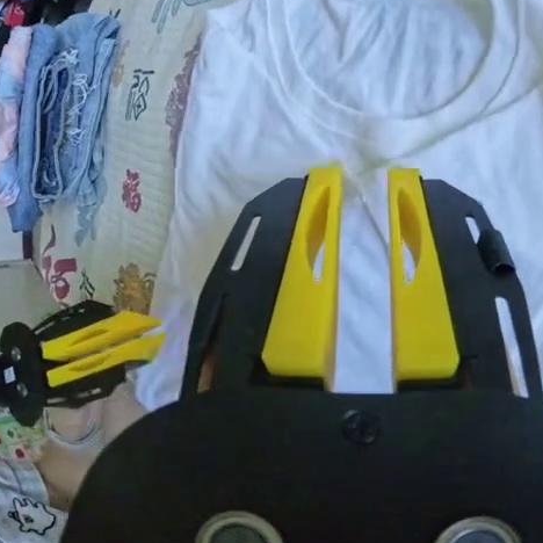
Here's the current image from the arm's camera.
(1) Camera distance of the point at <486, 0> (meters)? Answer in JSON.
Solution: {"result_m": 0.105}
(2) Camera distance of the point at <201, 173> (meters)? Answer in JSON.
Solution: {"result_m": 0.265}
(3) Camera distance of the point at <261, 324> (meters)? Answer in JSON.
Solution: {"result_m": 0.076}
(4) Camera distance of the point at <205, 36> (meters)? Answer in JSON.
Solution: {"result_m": 0.231}
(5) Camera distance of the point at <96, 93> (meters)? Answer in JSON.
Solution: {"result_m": 0.349}
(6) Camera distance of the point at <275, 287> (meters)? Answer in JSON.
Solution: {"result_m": 0.081}
